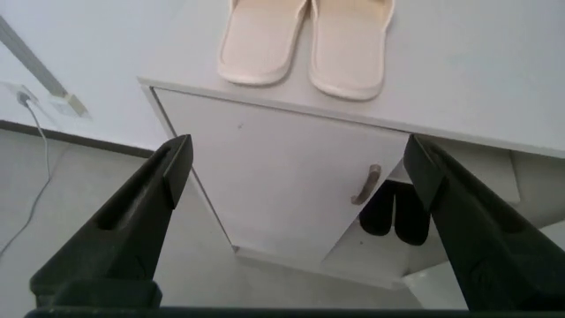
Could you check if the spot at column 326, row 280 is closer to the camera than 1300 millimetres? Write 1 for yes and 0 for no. 1
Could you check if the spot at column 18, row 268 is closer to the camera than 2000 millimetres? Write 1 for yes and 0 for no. 1
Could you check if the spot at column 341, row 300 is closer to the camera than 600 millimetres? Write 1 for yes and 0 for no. 0
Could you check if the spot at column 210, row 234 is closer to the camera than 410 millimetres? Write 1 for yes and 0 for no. 0
